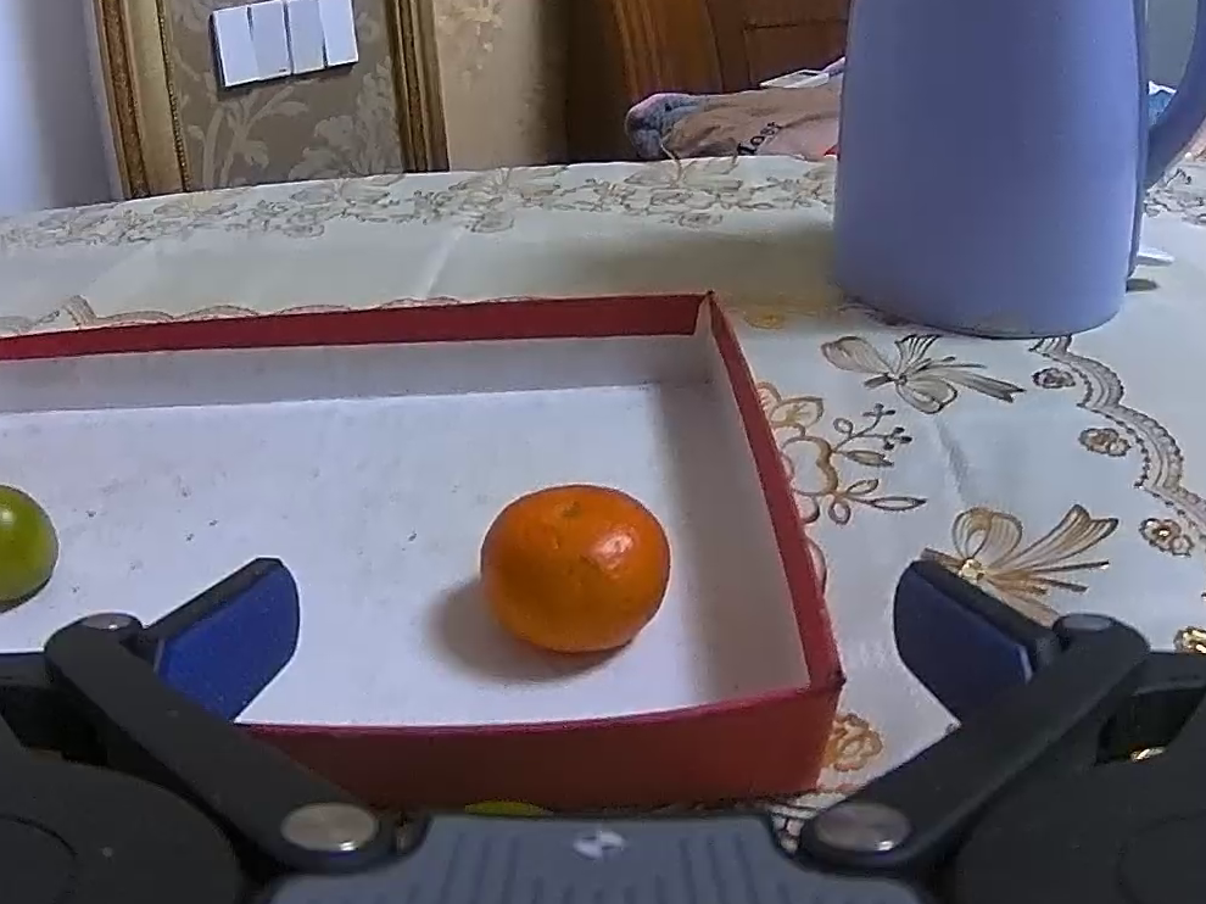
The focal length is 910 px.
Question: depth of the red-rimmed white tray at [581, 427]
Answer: 0.307 metres.

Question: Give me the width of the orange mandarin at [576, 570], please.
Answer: 0.044 metres.

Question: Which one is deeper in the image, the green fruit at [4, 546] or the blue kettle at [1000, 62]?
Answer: The blue kettle.

